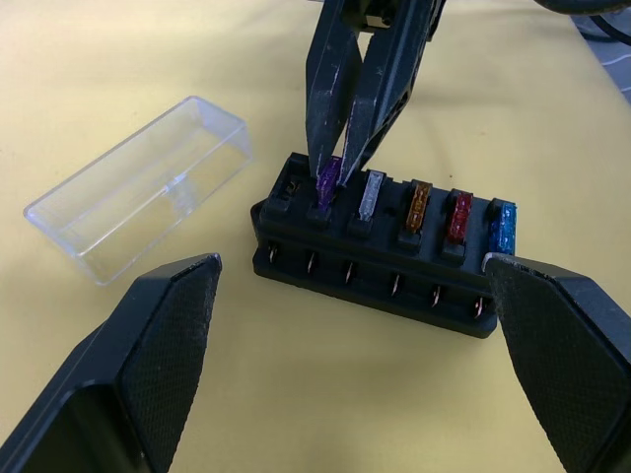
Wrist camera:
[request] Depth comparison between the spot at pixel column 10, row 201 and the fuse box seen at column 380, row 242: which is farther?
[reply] the spot at pixel column 10, row 201
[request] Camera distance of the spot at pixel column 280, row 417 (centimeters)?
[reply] 11.9 cm
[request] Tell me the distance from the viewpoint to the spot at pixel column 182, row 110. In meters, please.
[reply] 0.198 m
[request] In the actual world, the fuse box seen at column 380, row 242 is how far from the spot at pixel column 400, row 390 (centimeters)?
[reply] 5.0 cm
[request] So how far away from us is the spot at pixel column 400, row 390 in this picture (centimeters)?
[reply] 12.8 cm
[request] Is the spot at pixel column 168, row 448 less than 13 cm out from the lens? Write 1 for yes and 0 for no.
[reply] 1
